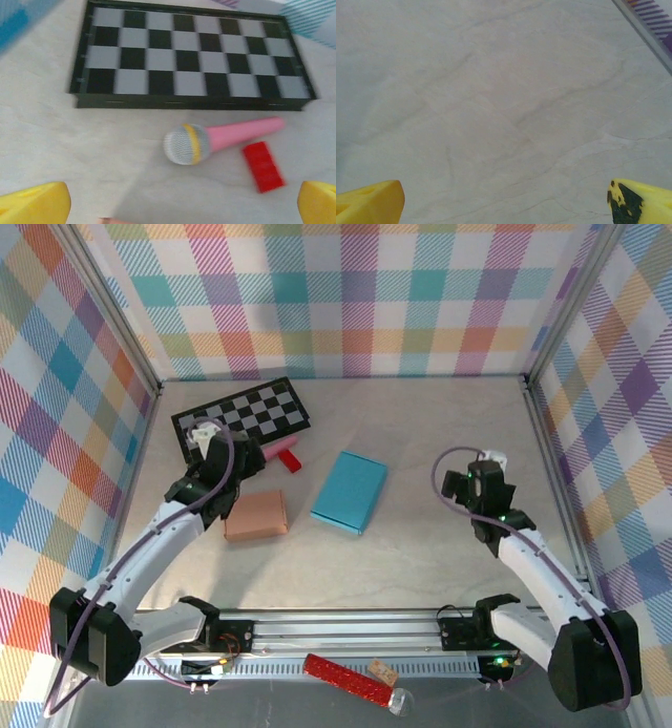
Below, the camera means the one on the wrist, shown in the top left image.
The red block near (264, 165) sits 0.23m from the gripper's fingertips.
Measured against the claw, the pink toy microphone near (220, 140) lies right.
